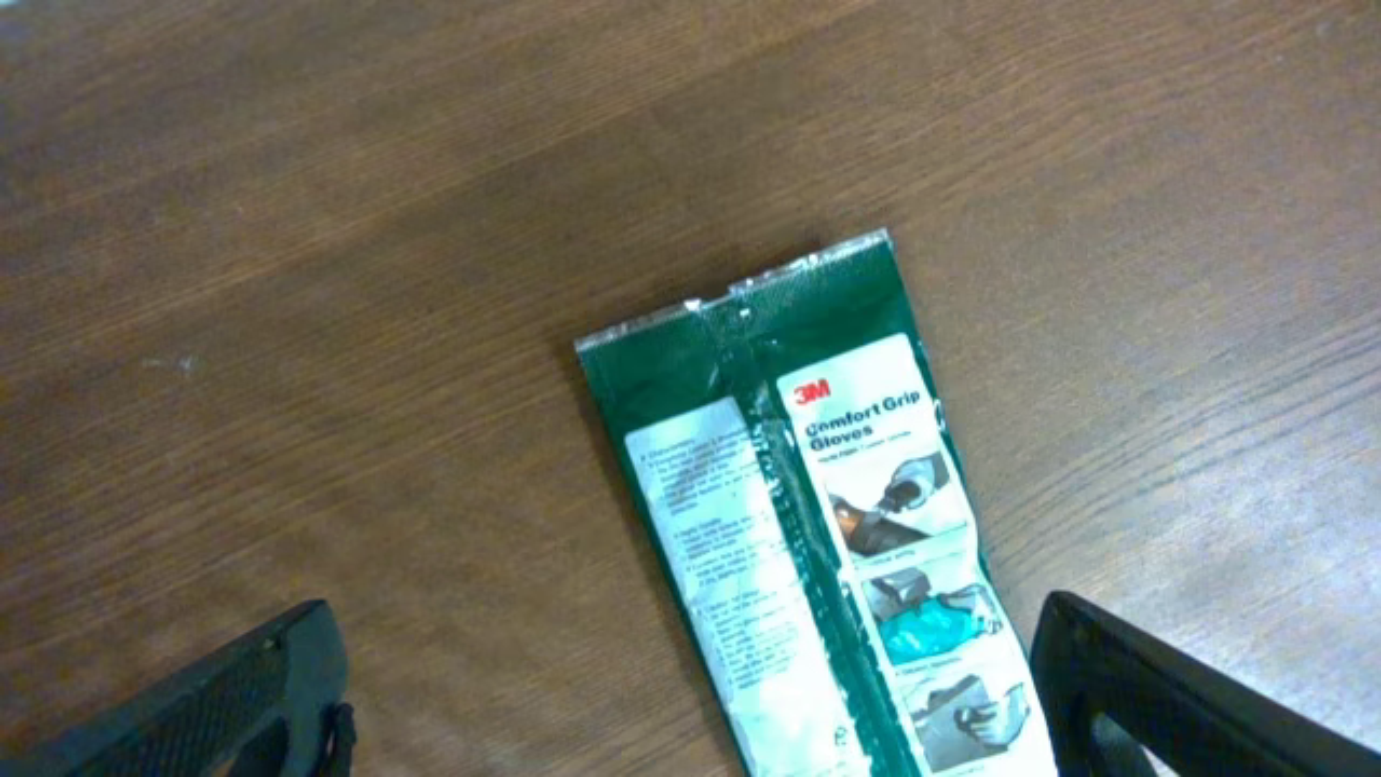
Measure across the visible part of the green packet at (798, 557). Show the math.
True span ≈ 13.2 cm
Edges: (678, 598), (968, 501)
Apparent span = √((968 - 678)² + (598 - 501)²) = 306 px
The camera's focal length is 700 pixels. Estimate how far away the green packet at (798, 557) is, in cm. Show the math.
Depth = focal length × true span / apparent span = 700 × 13.2 / 306 = 30.2 cm
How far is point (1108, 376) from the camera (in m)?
0.333
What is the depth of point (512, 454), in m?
0.310
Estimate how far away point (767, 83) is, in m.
0.324
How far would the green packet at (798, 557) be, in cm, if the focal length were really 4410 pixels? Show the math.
Depth = focal length × true span / apparent span = 4410 × 13.2 / 306 = 190.2 cm
